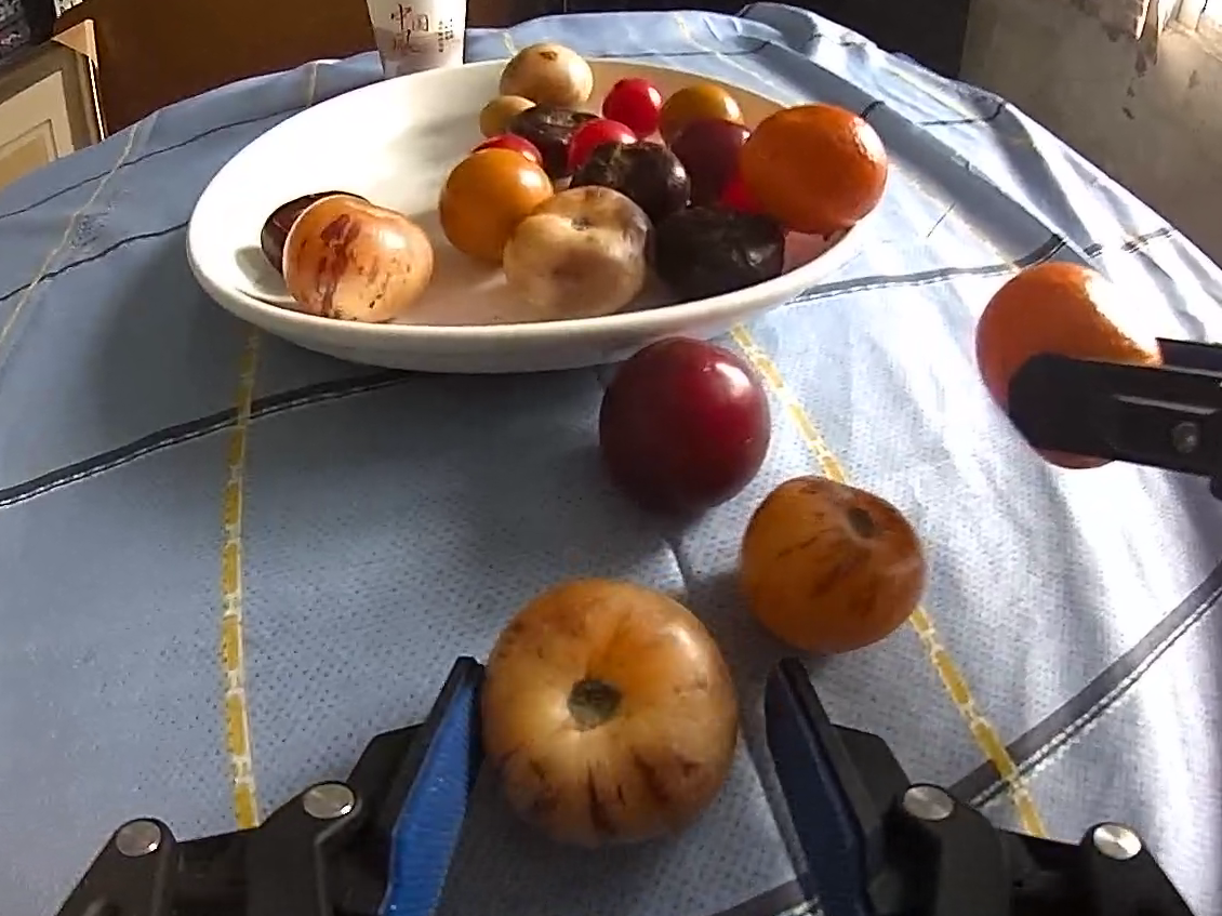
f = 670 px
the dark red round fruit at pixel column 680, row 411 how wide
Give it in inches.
1.5

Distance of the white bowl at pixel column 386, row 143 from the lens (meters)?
0.271

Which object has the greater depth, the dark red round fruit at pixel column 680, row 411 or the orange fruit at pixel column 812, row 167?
orange fruit

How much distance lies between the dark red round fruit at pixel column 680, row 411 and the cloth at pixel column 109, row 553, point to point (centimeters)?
15.9

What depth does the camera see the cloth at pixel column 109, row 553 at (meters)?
0.145

